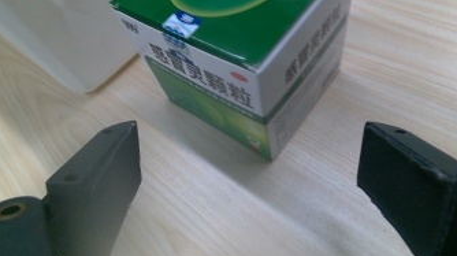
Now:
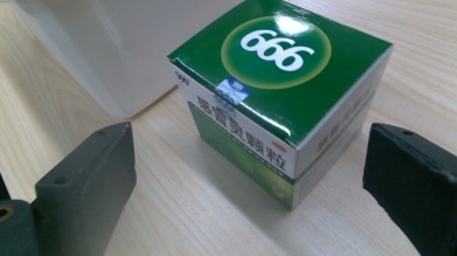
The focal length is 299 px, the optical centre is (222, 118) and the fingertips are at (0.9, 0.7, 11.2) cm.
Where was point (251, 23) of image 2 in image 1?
out of view
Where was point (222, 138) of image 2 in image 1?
[187, 92]
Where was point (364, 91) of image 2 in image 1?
[333, 8]
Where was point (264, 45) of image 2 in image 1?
out of view
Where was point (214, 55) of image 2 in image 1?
out of view
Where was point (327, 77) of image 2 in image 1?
out of view
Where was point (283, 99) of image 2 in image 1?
[239, 23]
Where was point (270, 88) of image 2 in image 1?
[223, 15]
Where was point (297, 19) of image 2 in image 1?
out of view
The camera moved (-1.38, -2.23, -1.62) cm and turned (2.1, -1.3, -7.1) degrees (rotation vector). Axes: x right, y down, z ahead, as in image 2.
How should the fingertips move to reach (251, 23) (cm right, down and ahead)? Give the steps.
Match in image 1: out of view, so can't triangulate
Estimated depth ≈ 16.4 cm
Right of the camera = (x - centre x) * depth / focal length = (251 - 222) * 16.4 / 299 = 1.6 cm
Down from the camera = (y - centre y) * depth / focal length = (23 - 118) * 16.4 / 299 = -5.2 cm
Offset = (right, down, depth) - fingertips = (1.6, -5.2, 16.4) - (0.9, 0.7, 11.2) = (0.7, -5.9, 5.2) cm
Between the fingers? no
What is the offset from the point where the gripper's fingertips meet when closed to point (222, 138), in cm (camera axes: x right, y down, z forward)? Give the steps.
Match in image 1: (187, 92)
Lens distortion: small
Without the rotation = (187, 92) rotated by (-2.1, 1.3, 7.1) degrees = (197, 99)
Disparity in y = 99 - 138 = -39 px
Pixels from centre = 99 - 118 = -19 px
Depth = (focal length * move down - pixels from centre * move ahead) / disparity = (299 * (-2.23) - (-19) * (-1.62)) / (-39) = (-666.77 - 30.78) / (-39) = -697.55 / (-39) = 17.9 cm
Right of the camera = (x - centre x) * depth / focal length = (222 - 222) * 17.9 / 299 = 0.0 cm
Down from the camera = (y - centre y) * depth / focal length = (138 - 118) * 17.9 / 299 = 1.2 cm
Offset = (right, down, depth) - fingertips = (0.0, 1.2, 17.9) - (0.9, 0.7, 11.2) = (-0.9, 0.5, 6.7) cm
Between the fingers? no
